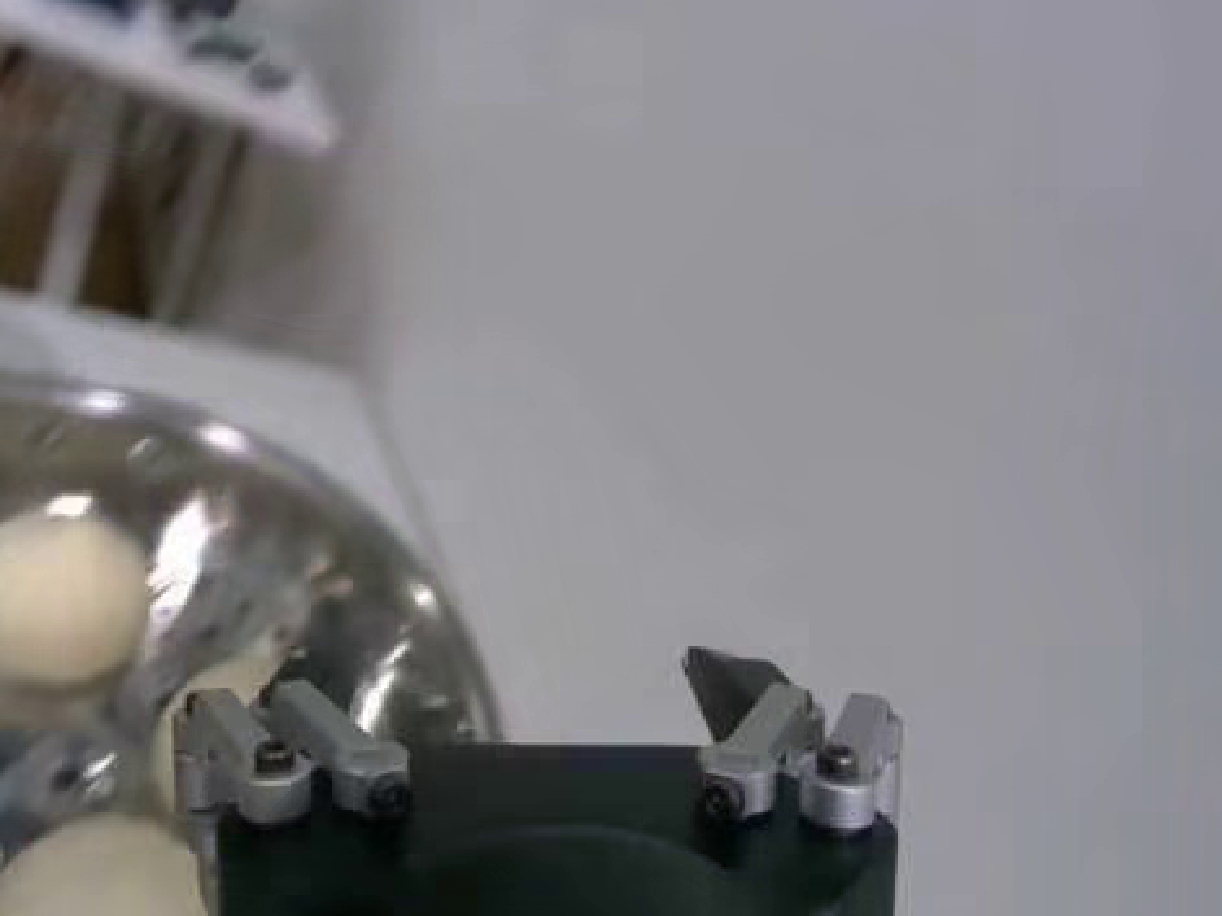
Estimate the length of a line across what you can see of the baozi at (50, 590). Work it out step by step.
Actual span: about 6.8 cm
Endpoints: (41, 689), (58, 516)
Apparent span = sqrt((58 - 41)^2 + (689 - 516)^2) = 174 px
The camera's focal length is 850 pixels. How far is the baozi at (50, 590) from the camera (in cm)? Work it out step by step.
Distance = focal length * actual span / apparent span = 850 * 6.8 / 174 = 33.2 cm
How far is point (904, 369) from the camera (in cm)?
42.0
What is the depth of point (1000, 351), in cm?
38.5
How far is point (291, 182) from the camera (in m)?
1.172
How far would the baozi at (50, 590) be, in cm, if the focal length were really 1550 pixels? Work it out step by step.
Distance = focal length * actual span / apparent span = 1550 * 6.8 / 174 = 60.6 cm
